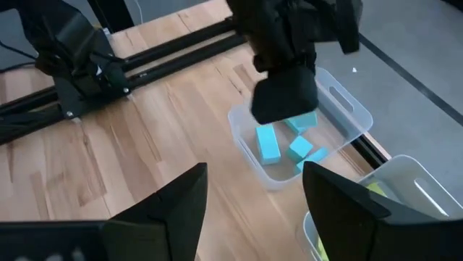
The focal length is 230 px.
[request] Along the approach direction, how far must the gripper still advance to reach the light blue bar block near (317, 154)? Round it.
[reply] 25 cm.
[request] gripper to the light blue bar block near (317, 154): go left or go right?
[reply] Right.
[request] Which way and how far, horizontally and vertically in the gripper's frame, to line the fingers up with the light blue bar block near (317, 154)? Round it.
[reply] Right: 12 cm and down: 11 cm.
